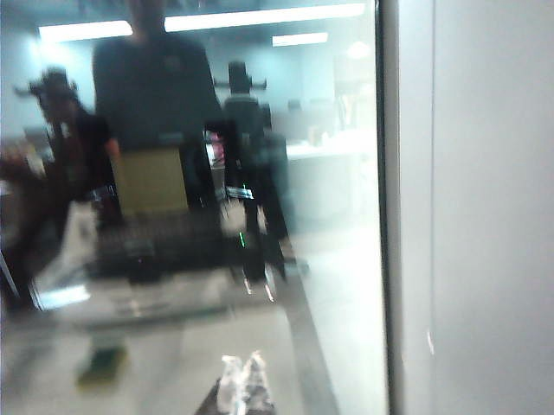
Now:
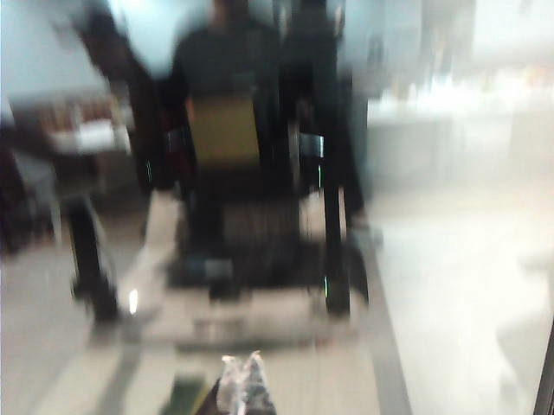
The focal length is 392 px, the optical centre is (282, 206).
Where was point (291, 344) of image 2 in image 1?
[212, 310]
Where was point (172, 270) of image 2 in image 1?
[92, 264]
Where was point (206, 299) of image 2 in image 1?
[125, 285]
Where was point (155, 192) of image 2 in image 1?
[74, 204]
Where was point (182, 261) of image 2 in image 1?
[102, 254]
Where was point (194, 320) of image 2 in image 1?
[114, 302]
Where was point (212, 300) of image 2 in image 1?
[132, 285]
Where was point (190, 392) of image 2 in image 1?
[108, 356]
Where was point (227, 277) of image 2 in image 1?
[149, 258]
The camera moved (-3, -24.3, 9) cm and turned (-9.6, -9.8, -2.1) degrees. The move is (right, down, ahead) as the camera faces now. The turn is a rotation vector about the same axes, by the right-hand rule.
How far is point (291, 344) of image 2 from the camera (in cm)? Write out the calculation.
Match in image 1: (212, 310)
Lens distortion: small
Corrected for the turn = (212, 310) rotated by (9.6, 9.8, 2.1) degrees = (279, 240)
Parallax in y = 240 - 344 = -104 px
Pixels from centre = 240 - 206 = 34 px
Depth = (focal length · move down - pixels from centre · move ahead) / parallax = (392 · (-24.3) - 34 · 9) / (-104) = (-9525.6 - 306) / (-104) = -9831.6 / (-104) = 94.5 cm
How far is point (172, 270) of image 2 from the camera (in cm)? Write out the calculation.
Match in image 1: (92, 264)
Lens distortion: small
Corrected for the turn = (92, 264) rotated by (9.6, 9.8, 2.1) degrees = (170, 191)
Parallax in y = 191 - 270 = -79 px
Pixels from centre = 191 - 206 = -15 px
Depth = (focal length · move down - pixels from centre · move ahead) / parallax = (392 · (-24.3) - (-15) · 9) / (-79) = (-9525.6 - (-135)) / (-79) = -9390.6 / (-79) = 118.9 cm
